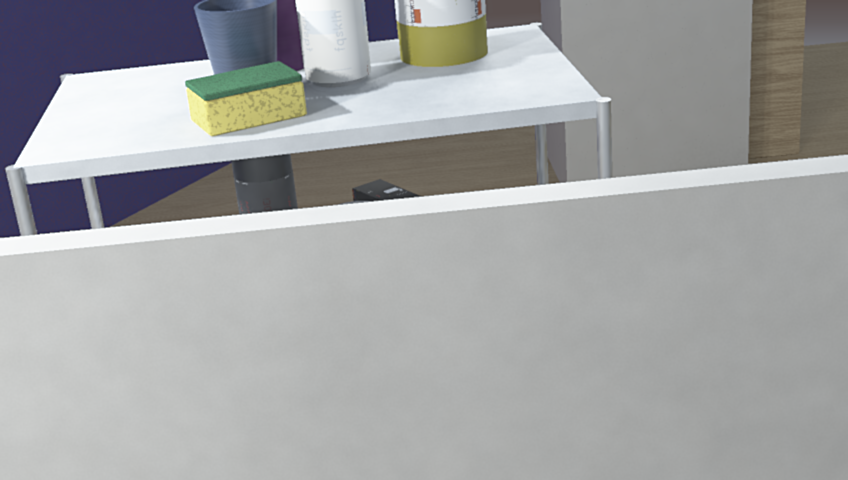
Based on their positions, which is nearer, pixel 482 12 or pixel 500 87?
pixel 500 87

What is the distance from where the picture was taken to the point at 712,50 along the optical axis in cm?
402.9

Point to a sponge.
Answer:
(246, 98)

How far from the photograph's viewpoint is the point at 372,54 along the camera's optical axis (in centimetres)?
123.4

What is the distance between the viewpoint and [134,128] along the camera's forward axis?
1.07 m

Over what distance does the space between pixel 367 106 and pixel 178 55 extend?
3.60 metres

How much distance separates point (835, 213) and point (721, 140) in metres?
3.73

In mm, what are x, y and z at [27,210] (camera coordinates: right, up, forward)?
(-330, 25, 1006)

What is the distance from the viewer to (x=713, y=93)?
408.8cm

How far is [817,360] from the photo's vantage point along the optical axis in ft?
1.88

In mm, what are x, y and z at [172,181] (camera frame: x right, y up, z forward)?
(-954, 222, 4585)

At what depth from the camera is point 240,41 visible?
108.2cm

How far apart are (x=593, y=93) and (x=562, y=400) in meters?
0.53

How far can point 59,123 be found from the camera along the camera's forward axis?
1.10 meters

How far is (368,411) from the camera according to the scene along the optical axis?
22.36 inches

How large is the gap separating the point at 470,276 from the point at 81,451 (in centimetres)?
20.1

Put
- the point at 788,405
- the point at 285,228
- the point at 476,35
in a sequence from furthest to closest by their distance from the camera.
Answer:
the point at 476,35 > the point at 788,405 > the point at 285,228

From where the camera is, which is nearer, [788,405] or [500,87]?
[788,405]
